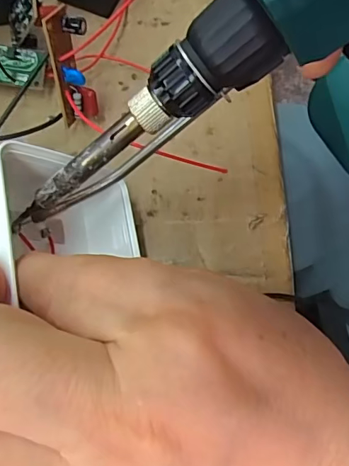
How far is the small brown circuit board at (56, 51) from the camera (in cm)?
18.4
